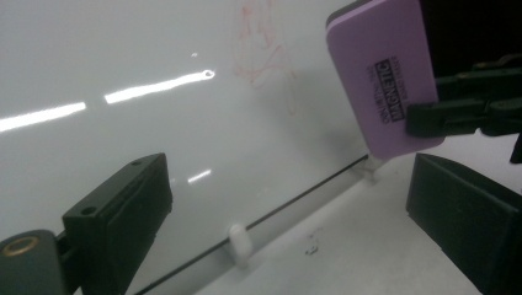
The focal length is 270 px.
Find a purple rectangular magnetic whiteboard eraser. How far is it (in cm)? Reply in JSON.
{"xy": [376, 35], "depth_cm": 14.9}
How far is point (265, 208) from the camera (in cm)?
19.5
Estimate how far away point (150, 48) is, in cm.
16.6
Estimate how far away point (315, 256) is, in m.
0.203
